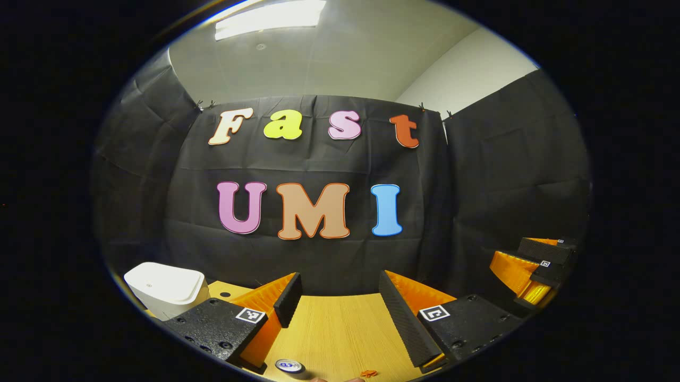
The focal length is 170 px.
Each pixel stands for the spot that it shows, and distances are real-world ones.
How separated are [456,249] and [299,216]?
839mm

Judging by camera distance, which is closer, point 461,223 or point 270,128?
point 461,223

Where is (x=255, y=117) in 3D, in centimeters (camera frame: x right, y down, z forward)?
(-51.1, -52.0, 84.2)

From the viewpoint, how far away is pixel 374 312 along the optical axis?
0.509m

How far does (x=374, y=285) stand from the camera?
2.460 feet

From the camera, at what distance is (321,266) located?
0.755 m

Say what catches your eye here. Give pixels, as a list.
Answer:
- pop can (289, 365)
- garbage bin (166, 287)

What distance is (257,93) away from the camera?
5.335ft

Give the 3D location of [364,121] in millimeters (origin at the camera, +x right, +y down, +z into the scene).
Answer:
(136, -449, 851)

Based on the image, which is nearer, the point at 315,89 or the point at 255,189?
the point at 255,189

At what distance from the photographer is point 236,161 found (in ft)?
2.598

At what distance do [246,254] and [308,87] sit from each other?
2.052 metres

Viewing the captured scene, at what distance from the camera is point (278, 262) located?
74.2cm

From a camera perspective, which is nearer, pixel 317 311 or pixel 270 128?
pixel 317 311

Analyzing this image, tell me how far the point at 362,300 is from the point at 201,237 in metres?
0.941

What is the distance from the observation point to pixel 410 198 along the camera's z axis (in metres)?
0.808

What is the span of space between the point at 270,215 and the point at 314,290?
19.81 inches

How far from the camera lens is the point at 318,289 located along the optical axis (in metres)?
0.738
